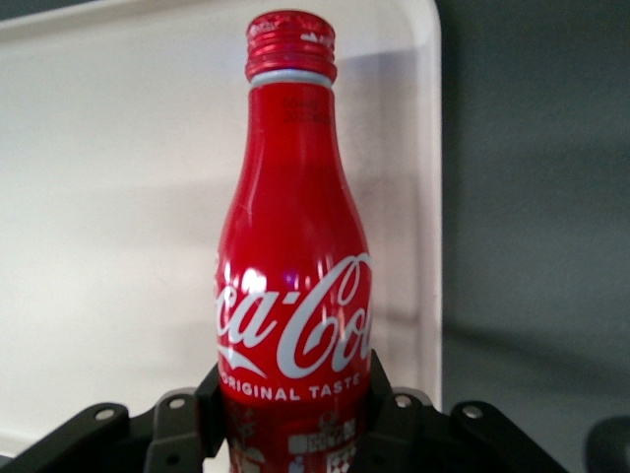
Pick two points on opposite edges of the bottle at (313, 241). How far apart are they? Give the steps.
Actual span ≈ 4.4 cm
Edges: (220, 241), (365, 241)
Apparent span = 365 − 220 = 145 px
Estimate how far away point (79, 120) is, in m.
0.21
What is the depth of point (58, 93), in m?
0.21
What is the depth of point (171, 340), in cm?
22.2
